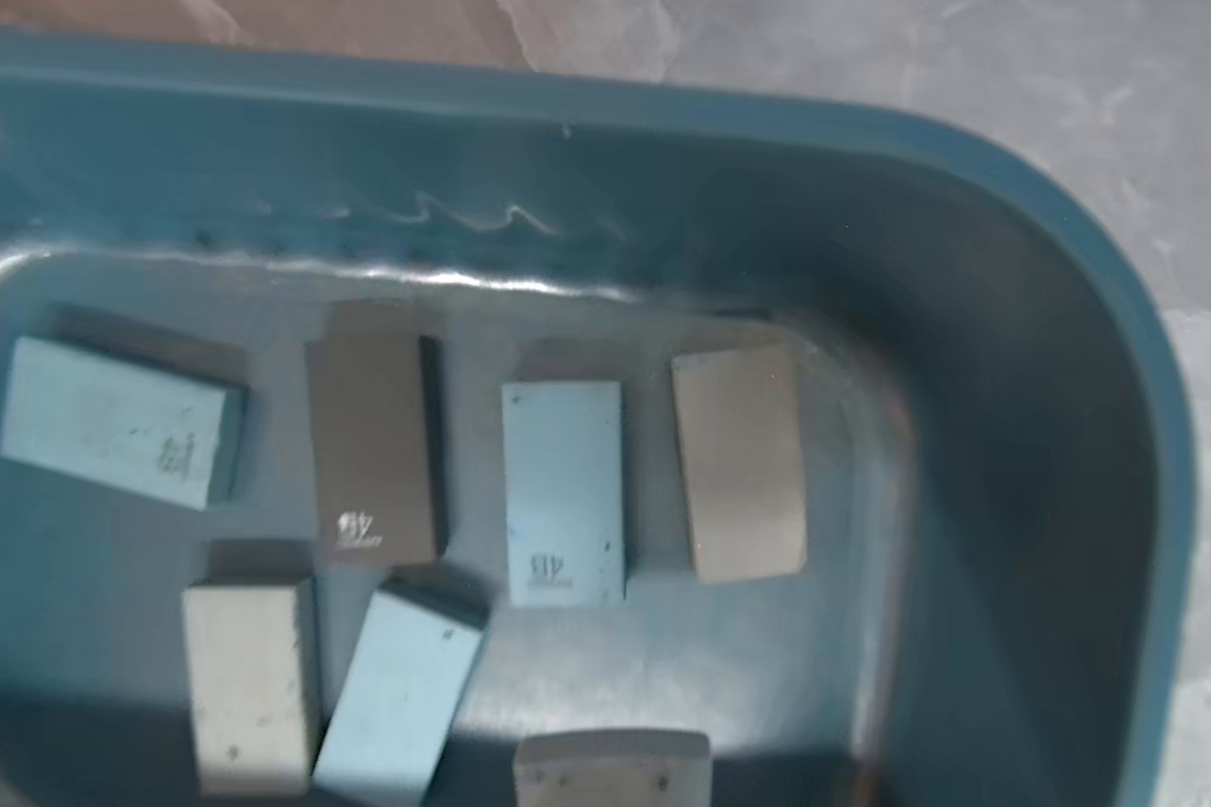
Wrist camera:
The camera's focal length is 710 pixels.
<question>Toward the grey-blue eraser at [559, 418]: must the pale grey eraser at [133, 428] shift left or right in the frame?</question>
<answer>right</answer>
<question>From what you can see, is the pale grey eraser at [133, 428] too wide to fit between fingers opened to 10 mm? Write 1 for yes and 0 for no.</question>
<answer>1</answer>
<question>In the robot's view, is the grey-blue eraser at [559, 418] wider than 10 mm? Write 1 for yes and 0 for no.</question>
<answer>1</answer>
